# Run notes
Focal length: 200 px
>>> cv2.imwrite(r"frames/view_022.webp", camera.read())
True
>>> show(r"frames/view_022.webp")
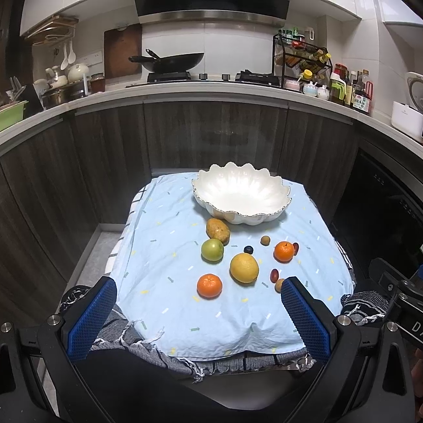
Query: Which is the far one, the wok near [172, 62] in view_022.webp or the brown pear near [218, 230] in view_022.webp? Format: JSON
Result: {"result": "wok"}
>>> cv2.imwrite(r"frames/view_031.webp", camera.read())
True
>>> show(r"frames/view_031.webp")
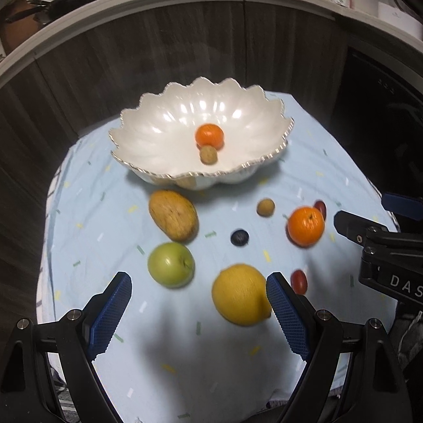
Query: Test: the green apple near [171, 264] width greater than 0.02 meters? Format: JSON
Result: {"result": true}
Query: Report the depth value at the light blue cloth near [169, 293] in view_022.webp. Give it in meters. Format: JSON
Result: {"result_m": 0.356}
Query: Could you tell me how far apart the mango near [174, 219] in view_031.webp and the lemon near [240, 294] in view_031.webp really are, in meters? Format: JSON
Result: {"result_m": 0.113}
